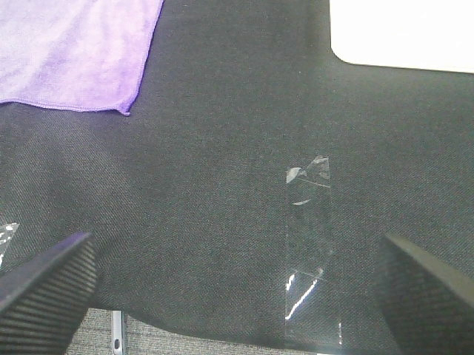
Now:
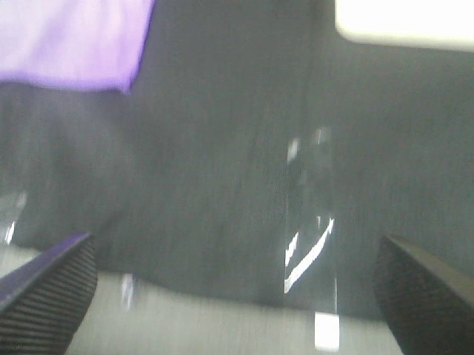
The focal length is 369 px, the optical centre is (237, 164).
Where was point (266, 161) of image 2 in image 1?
[266, 188]
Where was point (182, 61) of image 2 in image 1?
[182, 86]
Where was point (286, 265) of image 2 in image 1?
[287, 300]
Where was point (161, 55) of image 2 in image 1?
[162, 81]
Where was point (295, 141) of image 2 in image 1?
[296, 168]
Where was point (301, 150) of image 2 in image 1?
[301, 177]
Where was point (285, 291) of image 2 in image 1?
[286, 329]
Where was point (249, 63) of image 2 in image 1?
[250, 90]
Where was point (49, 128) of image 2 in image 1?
[46, 152]
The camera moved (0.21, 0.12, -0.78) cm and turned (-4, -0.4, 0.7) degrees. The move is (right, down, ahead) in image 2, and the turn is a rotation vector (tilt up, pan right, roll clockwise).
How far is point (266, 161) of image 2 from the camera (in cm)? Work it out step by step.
Match in image 1: (266, 188)
Lens distortion: small
With the camera's turn undone = (266, 188) rotated by (4, 0.4, -0.7) degrees = (269, 162)
Parallax in x = 269 - 266 = 3 px, too small to triangulate
Depth by eye ≈ 38.0 cm
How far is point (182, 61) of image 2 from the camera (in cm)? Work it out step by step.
Match in image 1: (182, 86)
Lens distortion: small
With the camera's turn undone = (182, 86) rotated by (4, 0.4, -0.7) degrees = (183, 59)
Parallax in y = 59 - 61 = -2 px, too small to triangulate
Depth by eye ≈ 44.5 cm
